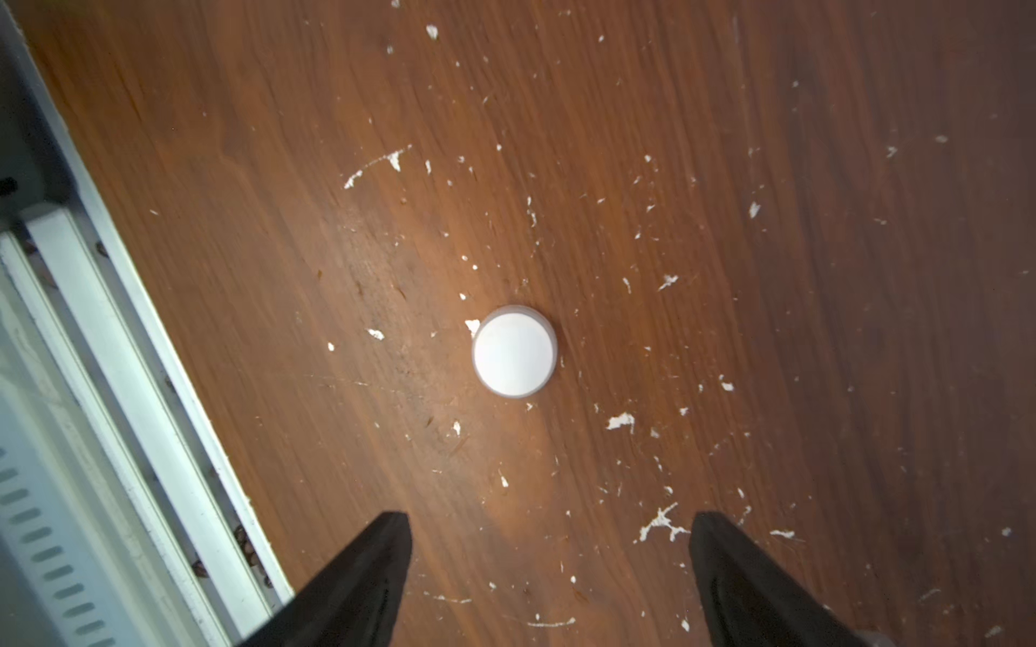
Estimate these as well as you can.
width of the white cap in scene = 0.04 metres
